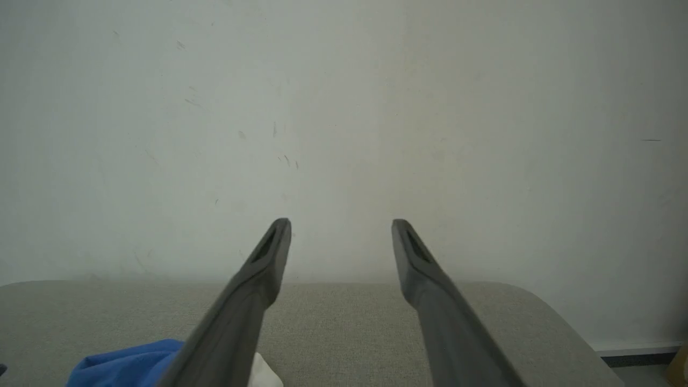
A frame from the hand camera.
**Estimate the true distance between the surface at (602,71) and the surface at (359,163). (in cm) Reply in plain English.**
42.2 cm

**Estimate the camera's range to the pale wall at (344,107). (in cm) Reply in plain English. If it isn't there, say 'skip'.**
It's 45.8 cm away.

